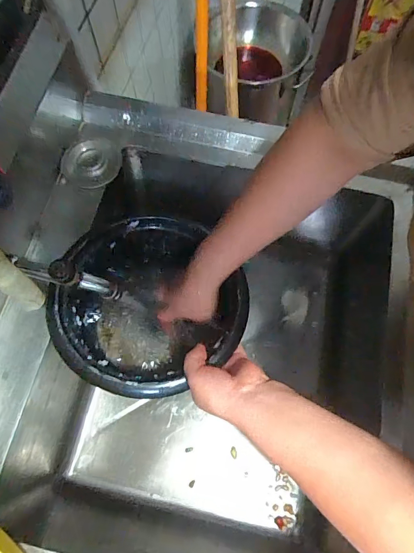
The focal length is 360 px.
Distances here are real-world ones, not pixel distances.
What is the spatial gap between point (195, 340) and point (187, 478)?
25.2 centimetres

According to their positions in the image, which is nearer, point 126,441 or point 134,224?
point 134,224

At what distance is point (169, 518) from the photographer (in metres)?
0.552

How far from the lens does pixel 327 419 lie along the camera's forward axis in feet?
1.054

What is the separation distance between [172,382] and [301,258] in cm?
41.5

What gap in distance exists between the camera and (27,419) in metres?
0.580

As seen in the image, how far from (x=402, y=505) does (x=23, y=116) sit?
0.596 m

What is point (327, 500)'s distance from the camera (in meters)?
0.290

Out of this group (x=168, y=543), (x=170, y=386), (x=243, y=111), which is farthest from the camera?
(x=243, y=111)

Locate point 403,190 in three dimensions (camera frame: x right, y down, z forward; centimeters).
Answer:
(27.8, -12.1, 51.5)

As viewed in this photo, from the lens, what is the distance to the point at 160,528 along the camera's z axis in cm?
51.8

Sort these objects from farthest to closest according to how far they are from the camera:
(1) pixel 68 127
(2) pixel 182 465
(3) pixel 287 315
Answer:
(3) pixel 287 315 → (2) pixel 182 465 → (1) pixel 68 127

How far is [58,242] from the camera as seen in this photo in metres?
0.491

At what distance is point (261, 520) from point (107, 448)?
271mm

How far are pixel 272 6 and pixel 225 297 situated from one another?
1146mm

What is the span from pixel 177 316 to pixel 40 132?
331 millimetres

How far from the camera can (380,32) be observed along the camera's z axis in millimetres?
1195

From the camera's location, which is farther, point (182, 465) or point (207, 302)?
point (182, 465)

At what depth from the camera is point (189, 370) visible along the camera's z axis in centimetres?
39.7

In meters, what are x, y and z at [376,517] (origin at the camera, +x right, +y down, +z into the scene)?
(0.123, 0.174, 0.265)

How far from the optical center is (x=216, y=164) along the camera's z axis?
539 millimetres

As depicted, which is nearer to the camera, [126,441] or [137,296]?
[137,296]

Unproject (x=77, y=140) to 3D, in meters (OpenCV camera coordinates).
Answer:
(-0.198, -0.208, 0.559)
